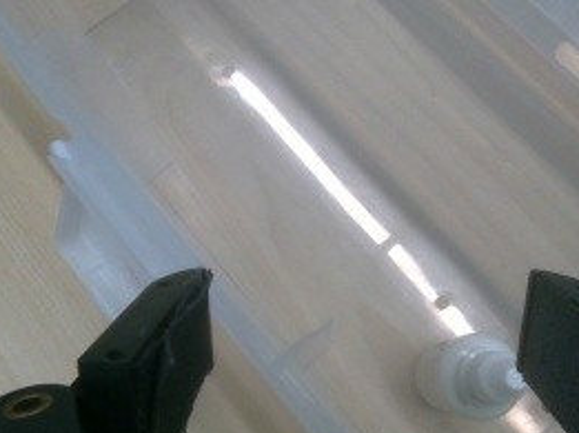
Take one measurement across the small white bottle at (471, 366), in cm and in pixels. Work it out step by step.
Actual size ≈ 3.7 cm
Opposite edges: (471, 334), (471, 418)
Size in pixels = 418 - 334 = 84 px
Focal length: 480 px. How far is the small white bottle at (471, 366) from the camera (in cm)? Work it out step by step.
Depth = focal length * actual size / size in pixels = 480 * 3.7 / 84 = 21.1 cm
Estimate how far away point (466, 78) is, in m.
0.251
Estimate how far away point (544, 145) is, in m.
0.243
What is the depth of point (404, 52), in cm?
25.5
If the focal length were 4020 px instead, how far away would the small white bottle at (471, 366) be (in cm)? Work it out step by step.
Depth = focal length * actual size / size in pixels = 4020 * 3.7 / 84 = 177.1 cm
